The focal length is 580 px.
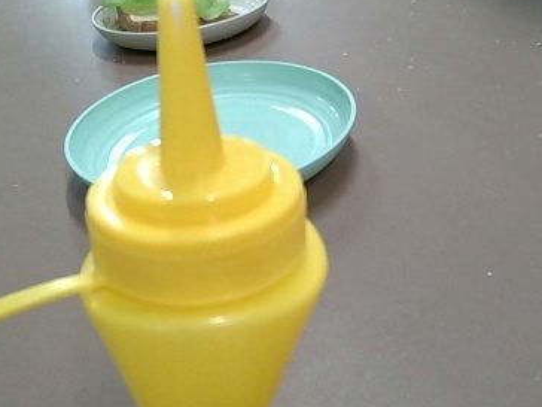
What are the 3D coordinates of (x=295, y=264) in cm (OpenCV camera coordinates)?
(0.4, 0.9, 8.7)

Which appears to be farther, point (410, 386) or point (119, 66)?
point (119, 66)

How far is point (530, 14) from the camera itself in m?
0.589

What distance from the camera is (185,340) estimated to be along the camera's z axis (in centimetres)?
7.9

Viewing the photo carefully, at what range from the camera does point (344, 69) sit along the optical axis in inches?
20.15

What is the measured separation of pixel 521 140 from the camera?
0.383m

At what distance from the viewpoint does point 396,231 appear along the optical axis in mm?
316

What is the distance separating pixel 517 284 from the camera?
0.898 feet

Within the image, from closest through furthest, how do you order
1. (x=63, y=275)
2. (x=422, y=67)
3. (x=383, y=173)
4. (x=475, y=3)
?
(x=63, y=275) < (x=383, y=173) < (x=422, y=67) < (x=475, y=3)

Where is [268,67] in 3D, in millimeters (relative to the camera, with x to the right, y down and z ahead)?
(-2, -109, 467)

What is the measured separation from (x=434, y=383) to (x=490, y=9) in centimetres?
50.1

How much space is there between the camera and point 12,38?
68.6 centimetres

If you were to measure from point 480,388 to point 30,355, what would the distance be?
7.87 inches

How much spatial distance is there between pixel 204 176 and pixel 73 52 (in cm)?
59.4

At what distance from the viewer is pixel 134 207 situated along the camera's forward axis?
0.080 metres

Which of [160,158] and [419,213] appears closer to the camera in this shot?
[160,158]

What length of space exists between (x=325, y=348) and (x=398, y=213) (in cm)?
10.8

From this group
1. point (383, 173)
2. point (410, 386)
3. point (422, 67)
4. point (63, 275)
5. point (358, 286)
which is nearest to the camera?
point (410, 386)

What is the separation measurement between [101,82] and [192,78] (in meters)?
0.496

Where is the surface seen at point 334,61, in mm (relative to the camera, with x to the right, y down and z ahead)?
(58, -129, 531)

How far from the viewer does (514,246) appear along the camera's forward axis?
0.297m

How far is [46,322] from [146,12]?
16.12 inches

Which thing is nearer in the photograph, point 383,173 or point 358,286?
point 358,286
